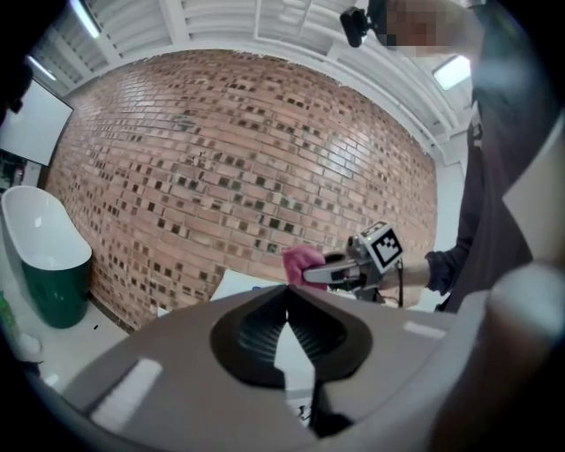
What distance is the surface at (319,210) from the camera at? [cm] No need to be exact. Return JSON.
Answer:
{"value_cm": 71}
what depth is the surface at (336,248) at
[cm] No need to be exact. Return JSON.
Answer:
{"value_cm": 73}
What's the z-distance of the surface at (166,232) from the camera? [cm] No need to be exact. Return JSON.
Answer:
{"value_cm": 56}
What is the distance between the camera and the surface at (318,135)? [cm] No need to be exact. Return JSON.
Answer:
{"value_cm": 72}
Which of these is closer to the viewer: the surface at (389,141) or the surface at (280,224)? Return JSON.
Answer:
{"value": "surface at (280,224)"}
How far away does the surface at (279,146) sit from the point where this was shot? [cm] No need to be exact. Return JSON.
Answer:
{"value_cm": 67}
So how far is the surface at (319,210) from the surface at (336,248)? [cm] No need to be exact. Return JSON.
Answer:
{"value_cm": 24}
